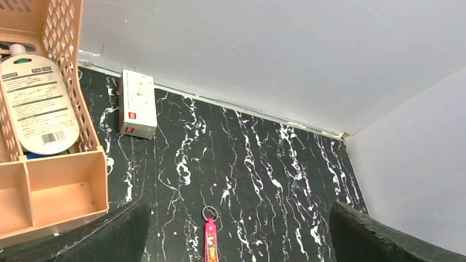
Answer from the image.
If you covered the half of the photo that doesn't show the small white box located at x=136, y=104, which half would stay visible, right or left?
left
If the small white box located at x=136, y=104 must leave the photo by the nearest side, which way does it travel, left or right?
left
